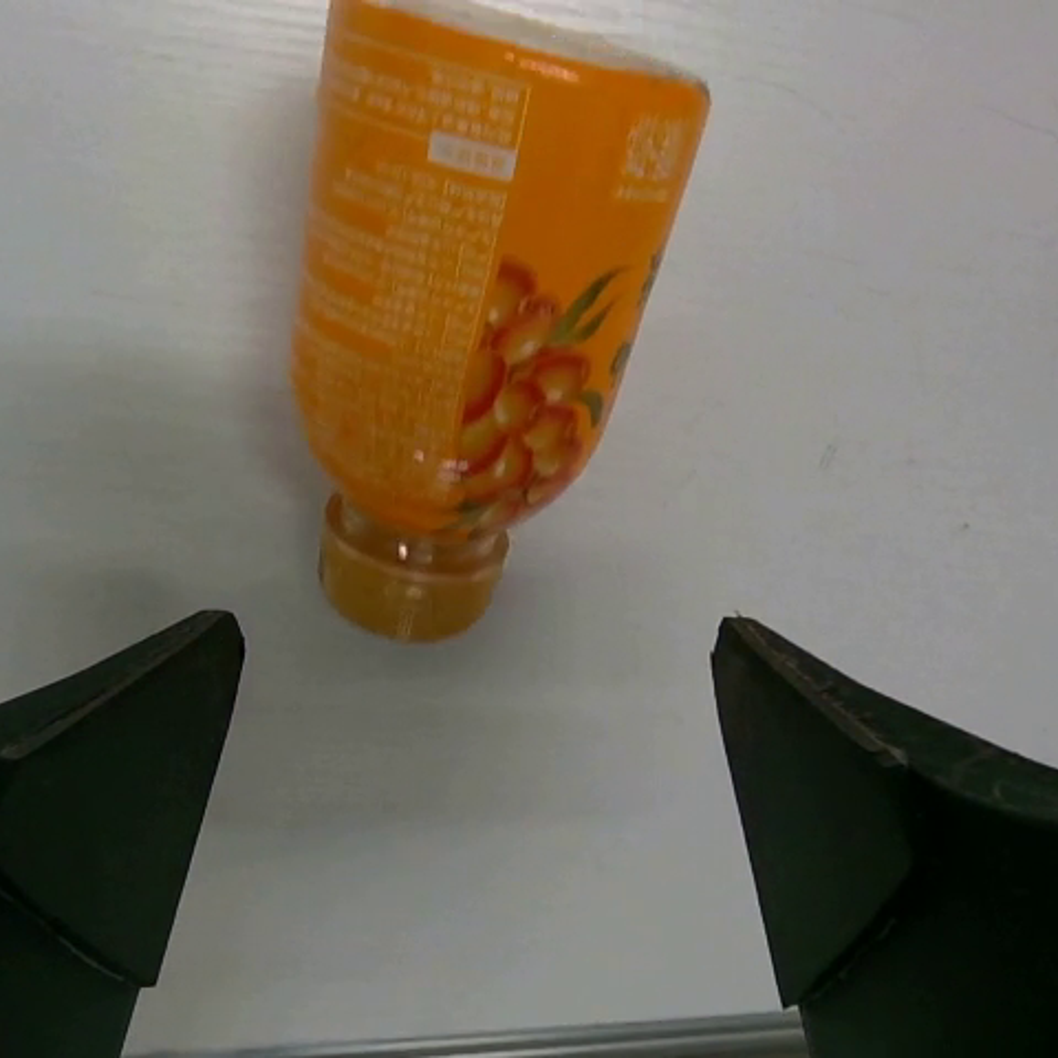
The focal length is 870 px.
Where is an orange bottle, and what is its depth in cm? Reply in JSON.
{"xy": [503, 155], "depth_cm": 12.1}
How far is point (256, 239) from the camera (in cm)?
18.4
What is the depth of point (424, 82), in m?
0.12
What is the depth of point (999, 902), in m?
0.07
